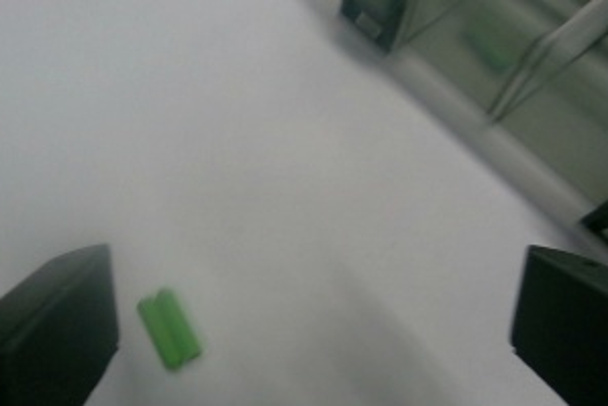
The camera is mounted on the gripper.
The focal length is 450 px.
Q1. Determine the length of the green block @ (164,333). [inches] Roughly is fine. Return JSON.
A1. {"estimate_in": 1}

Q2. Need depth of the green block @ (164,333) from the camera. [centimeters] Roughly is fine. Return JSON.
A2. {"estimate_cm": 15}

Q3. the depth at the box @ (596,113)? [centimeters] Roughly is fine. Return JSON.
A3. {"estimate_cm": 16}

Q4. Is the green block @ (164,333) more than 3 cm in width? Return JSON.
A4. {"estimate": false}

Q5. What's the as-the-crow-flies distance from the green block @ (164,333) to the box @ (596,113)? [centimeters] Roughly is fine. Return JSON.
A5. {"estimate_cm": 17}

